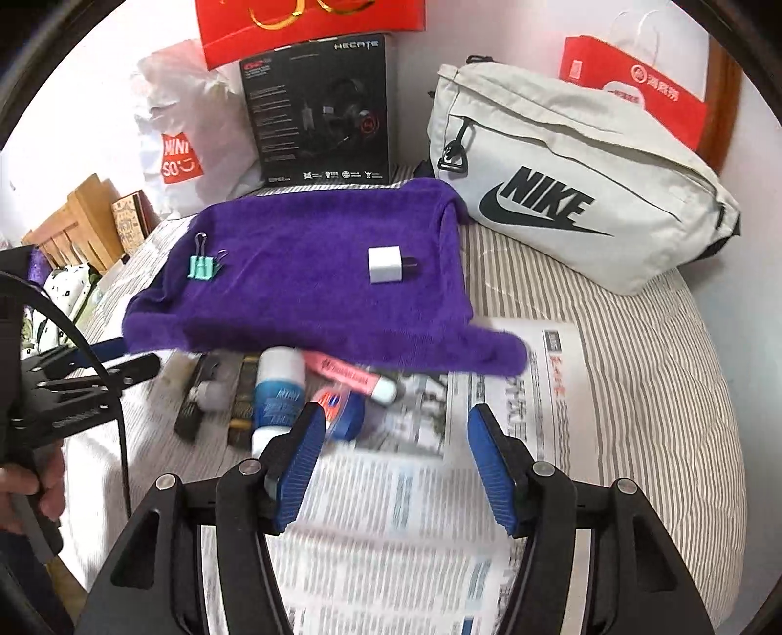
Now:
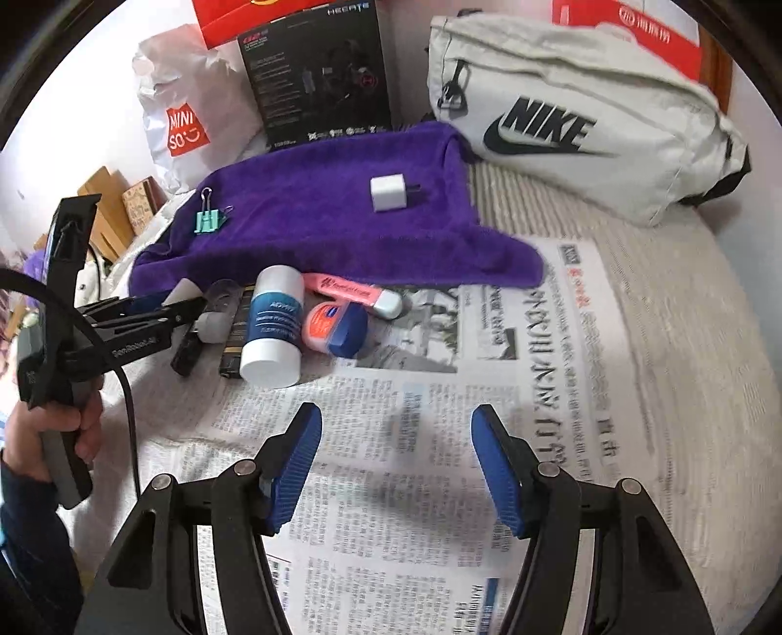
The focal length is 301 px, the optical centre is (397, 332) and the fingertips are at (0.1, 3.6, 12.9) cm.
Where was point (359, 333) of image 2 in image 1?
[358, 421]
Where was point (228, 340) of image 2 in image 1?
[231, 413]
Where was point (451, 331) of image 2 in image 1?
[440, 419]
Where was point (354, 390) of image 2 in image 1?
[354, 470]
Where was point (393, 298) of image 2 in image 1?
[389, 387]
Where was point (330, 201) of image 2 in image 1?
[325, 262]
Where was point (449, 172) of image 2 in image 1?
[445, 246]
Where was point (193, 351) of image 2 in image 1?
[194, 419]
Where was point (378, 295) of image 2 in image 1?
[375, 383]
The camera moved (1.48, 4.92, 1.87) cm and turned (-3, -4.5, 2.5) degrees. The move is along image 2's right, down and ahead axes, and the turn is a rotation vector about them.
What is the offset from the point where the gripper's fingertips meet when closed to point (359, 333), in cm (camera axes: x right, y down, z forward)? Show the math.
Match in image 1: (358, 421)
Lens distortion: small
Without the rotation = (358, 421) rotated by (3, 4.5, -2.5) degrees = (386, 405)
Disparity in y = 405 - 333 = 72 px
Pixels from centre = 405 - 332 = 73 px
Depth = (focal length * move down - pixels from centre * move ahead) / disparity = (301 * 4.92 - 73 * 1.87) / 72 = (1480.92 - 136.51) / 72 = 1344.41 / 72 = 18.7 cm
Right of the camera = (x - centre x) * depth / focal length = (359 - 397) * 18.7 / 301 = -2.4 cm
Down from the camera = (y - centre y) * depth / focal length = (333 - 332) * 18.7 / 301 = 0.1 cm
From the fingertips = (right, down, depth) - fingertips = (-2.4, 0.1, 18.7) - (0.1, 3.6, 12.9) = (-2.5, -3.5, 5.8) cm
If I closed now, would that point be between the fingertips? no
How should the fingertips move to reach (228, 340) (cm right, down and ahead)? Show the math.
Match in image 1: (231, 413)
Lens distortion: too large to triangulate
Depth by eye: about 18.9 cm
Right of the camera: about -12.0 cm
Down from the camera: about 0.6 cm
From the fingertips = (right, down, depth) - fingertips = (-12.0, 0.6, 18.9) - (0.1, 3.6, 12.9) = (-12.1, -3.0, 6.0) cm
If I closed now, would that point be between the fingertips? no
